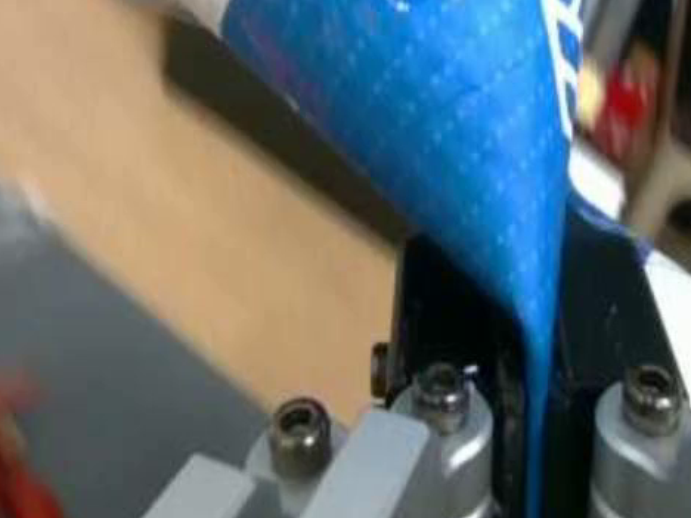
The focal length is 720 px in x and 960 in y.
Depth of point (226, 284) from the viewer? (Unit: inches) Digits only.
16.5
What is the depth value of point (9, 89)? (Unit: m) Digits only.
0.478
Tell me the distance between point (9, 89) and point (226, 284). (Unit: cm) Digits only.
18.1
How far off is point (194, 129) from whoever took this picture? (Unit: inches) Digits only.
20.0
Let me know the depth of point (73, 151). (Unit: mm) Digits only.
455
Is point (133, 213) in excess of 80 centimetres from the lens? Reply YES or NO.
NO
